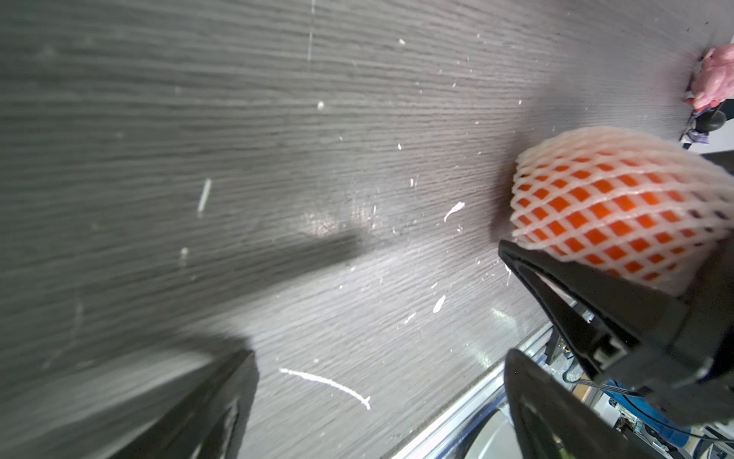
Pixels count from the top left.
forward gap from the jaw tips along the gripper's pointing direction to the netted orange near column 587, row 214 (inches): 2.0
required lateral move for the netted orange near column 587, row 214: right
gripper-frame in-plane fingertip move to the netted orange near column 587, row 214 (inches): right by 4.1 and up by 1.4
